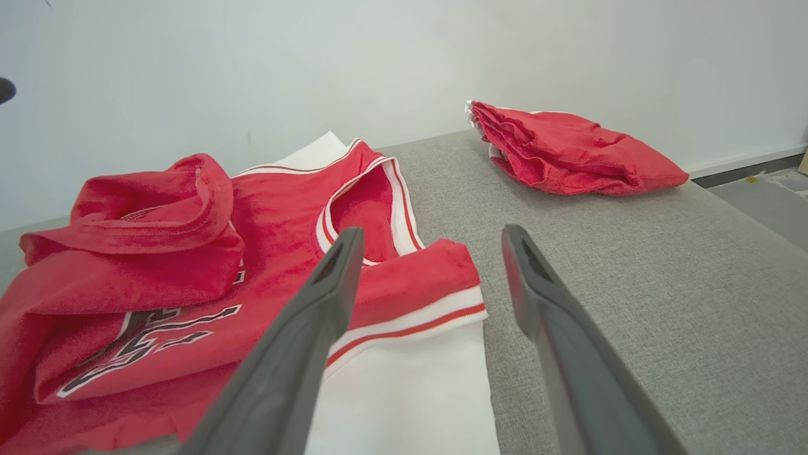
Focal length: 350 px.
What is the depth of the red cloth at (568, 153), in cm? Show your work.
Real size ≈ 16.7 cm
Endpoints: (490, 144), (679, 168)
Size in pixels = √((679 - 490)² + (168 - 144)²) = 191 px
Distance = focal length × real size / size in pixels = 350 × 16.7 / 191 = 30.6 cm
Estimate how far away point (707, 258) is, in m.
0.233
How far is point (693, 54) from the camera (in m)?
0.659
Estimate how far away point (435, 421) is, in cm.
16.2
